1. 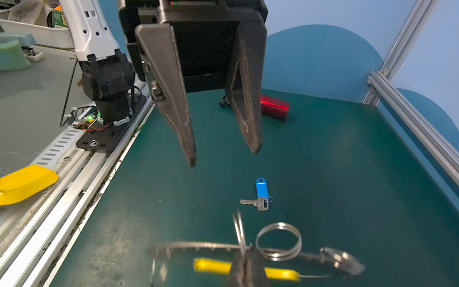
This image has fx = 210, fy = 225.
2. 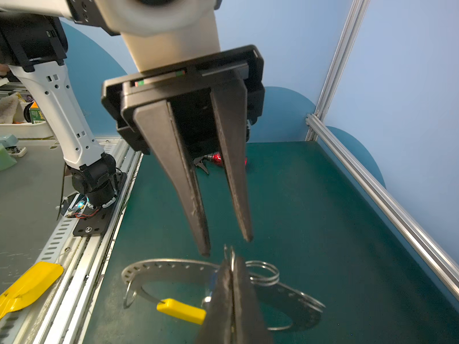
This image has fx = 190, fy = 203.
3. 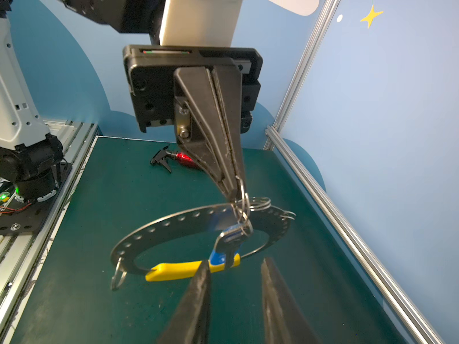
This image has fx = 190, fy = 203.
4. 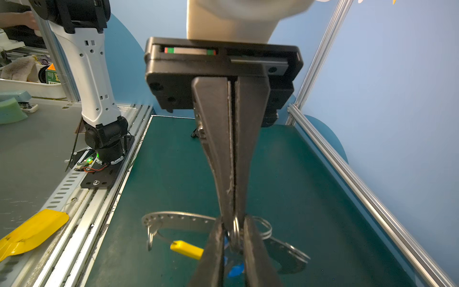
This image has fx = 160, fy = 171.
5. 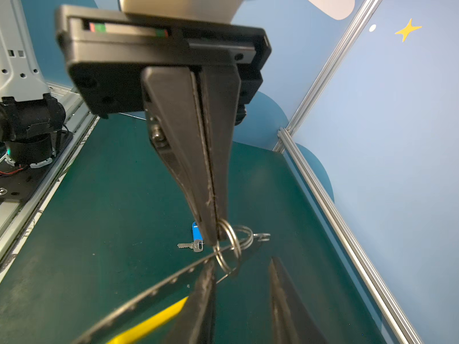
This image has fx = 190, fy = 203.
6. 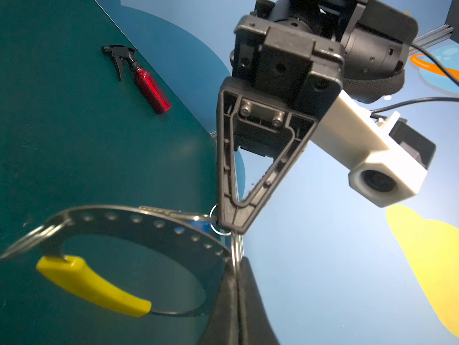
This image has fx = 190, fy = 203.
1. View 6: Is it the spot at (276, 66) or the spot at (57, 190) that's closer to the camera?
the spot at (276, 66)
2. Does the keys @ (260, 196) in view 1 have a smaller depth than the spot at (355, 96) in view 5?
yep
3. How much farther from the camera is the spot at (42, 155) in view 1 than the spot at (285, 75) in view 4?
31.7 cm
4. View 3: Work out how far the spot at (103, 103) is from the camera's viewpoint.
66.4 cm
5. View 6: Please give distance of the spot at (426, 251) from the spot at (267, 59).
58.1 cm
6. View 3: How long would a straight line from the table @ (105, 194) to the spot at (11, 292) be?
22.1 cm
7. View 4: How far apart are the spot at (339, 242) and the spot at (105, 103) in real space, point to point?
68.3 cm
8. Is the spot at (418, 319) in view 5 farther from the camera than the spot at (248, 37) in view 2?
nope
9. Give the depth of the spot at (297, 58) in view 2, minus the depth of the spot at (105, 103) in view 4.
30.4 cm
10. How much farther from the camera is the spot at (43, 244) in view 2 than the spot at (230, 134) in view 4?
36.0 cm
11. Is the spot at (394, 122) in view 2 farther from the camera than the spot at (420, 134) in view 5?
yep
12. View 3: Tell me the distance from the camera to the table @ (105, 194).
50.8 cm
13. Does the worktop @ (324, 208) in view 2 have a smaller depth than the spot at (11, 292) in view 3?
nope
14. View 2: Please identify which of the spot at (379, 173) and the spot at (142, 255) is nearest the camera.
the spot at (142, 255)
